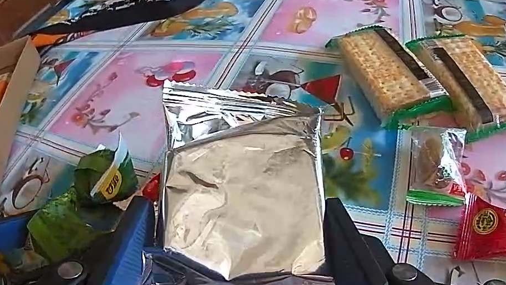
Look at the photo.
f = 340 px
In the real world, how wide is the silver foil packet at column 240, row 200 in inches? Around 2.1 inches, I'd say.
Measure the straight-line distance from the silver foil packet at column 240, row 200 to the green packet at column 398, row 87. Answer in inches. About 5.8 inches apart.
